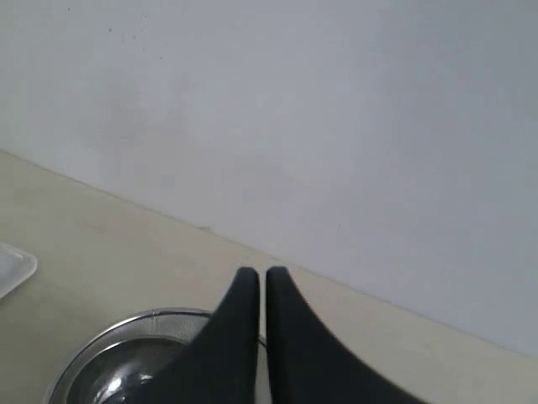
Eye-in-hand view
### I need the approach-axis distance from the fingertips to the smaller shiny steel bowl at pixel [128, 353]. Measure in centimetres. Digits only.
18.4

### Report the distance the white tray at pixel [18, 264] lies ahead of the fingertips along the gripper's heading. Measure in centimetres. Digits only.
30.4

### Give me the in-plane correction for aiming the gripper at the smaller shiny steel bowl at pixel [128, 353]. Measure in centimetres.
11.8 left and 18.8 down

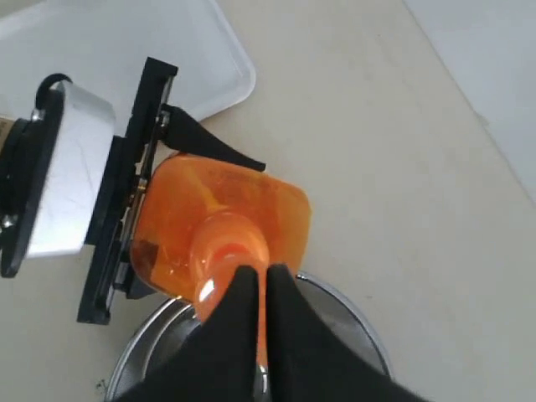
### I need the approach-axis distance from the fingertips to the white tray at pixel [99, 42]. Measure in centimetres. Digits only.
32.7

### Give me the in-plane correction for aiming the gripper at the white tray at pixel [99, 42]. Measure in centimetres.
15.9 left and 6.0 up

